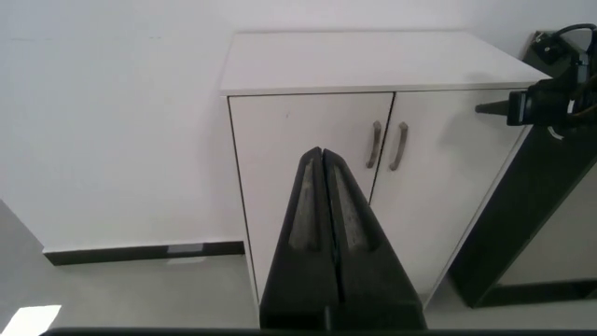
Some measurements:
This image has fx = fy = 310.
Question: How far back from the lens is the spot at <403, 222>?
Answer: 604 millimeters from the camera.

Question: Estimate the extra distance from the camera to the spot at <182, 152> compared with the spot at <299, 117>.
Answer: Close to 302 millimeters.

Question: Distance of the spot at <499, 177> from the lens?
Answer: Close to 536 millimeters.

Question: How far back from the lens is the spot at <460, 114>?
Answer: The depth is 446 millimeters.

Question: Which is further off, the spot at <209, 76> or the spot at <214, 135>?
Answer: That would be the spot at <214, 135>.

